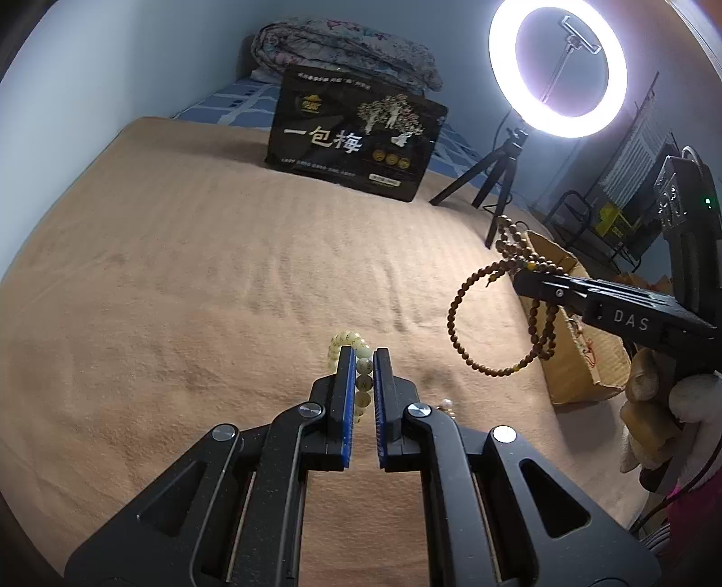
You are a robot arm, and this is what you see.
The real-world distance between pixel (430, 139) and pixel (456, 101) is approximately 1420 millimeters.
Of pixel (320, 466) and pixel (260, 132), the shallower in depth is pixel (320, 466).
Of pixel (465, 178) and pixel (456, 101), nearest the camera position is pixel (465, 178).
